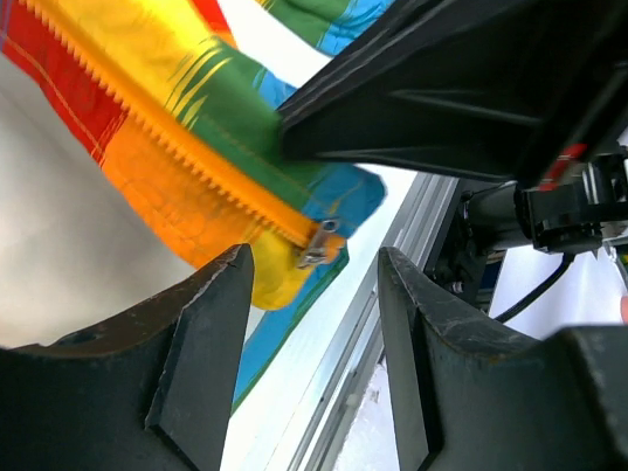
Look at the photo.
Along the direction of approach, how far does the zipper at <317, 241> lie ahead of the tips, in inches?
0.4 in
